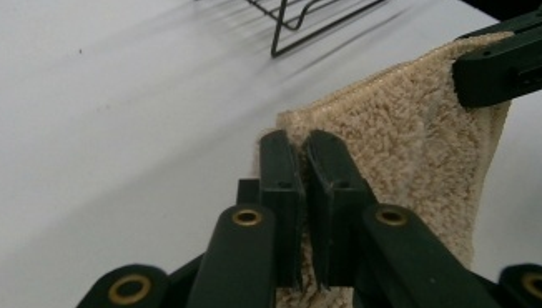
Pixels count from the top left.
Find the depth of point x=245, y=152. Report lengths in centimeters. 23.9 centimeters, roughly.
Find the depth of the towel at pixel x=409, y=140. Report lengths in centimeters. It's 12.3 centimeters away.
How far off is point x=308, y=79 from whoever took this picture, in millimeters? 298 millimeters or so.
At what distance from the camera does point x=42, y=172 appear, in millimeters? 201 millimeters.
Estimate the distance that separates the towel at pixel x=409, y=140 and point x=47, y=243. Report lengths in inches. They're about 7.0 inches apart.
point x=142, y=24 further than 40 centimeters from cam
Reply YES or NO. NO
